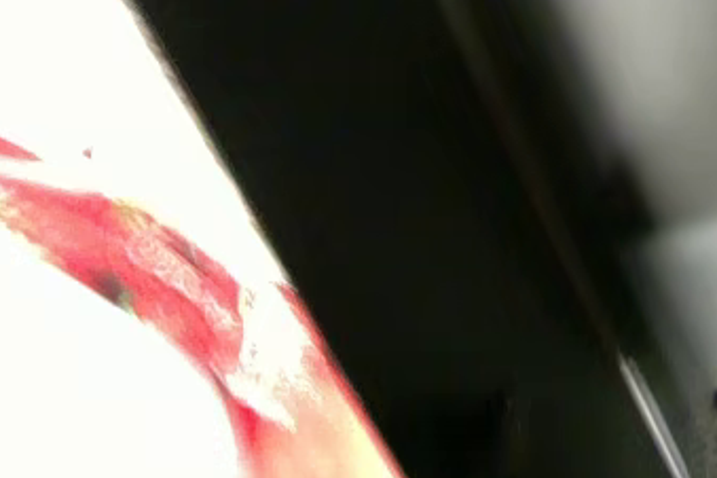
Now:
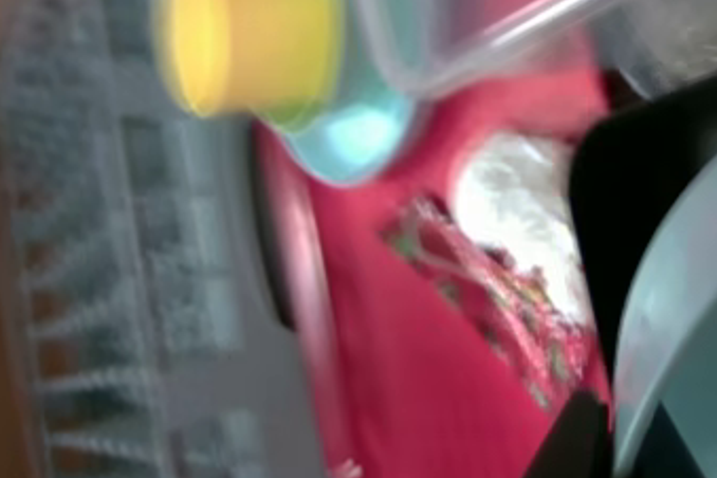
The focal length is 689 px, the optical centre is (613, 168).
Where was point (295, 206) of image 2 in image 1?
out of view
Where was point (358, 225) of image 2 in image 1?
out of view
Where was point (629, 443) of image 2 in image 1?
on the gripper
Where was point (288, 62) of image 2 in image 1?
out of view
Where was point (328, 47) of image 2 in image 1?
out of view
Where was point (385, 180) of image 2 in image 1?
out of view
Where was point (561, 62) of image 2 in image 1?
out of view
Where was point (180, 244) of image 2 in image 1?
out of view
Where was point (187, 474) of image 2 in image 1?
out of view
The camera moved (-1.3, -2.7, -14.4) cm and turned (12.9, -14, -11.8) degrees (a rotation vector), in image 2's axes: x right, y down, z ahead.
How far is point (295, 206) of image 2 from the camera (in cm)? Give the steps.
Match in image 1: out of view, so can't triangulate
Depth by eye ≈ 43.0 cm
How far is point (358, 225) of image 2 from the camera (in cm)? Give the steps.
Match in image 1: out of view, so can't triangulate
Depth by eye ≈ 40.6 cm
